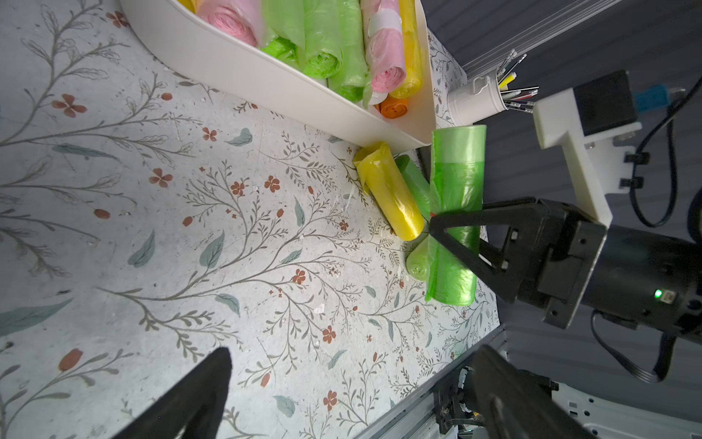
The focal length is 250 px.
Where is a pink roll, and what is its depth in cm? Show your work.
Position in the image: (384, 40)
Opposite edges: (366, 47), (403, 43)
Span in the image = √((403 − 366)² + (47 − 43)²) = 37 px
True span ≈ 4.5 cm
Depth = focal length × true span / span in the image = 250 × 4.5 / 37 = 30.4 cm
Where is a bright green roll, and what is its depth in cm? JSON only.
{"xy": [457, 143], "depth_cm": 18.6}
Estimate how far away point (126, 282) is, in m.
0.168
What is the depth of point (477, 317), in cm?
57.2
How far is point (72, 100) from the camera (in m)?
0.162
